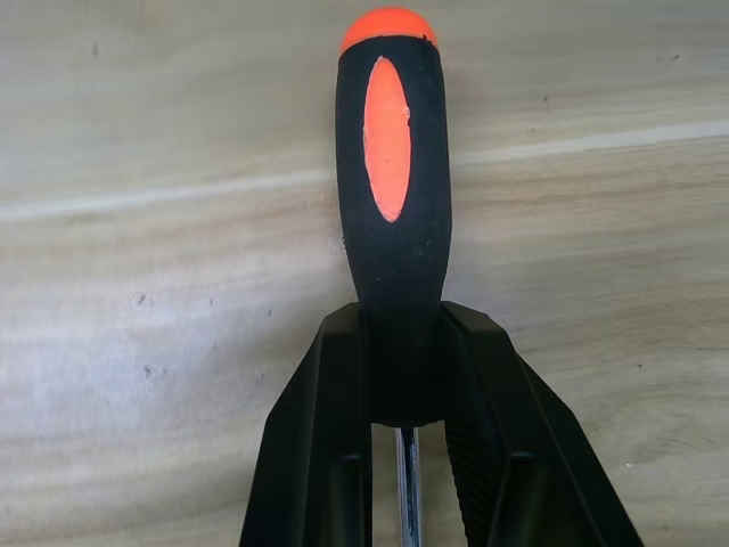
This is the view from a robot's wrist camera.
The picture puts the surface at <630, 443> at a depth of 11.4 centimeters.
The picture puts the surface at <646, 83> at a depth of 13.2 centimeters.
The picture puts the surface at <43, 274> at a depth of 11.9 centimeters.
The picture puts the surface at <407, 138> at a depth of 8.9 centimeters.
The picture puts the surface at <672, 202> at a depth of 12.5 centimeters.
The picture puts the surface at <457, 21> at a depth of 13.3 centimeters.
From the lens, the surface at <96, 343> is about 11.6 centimeters away.
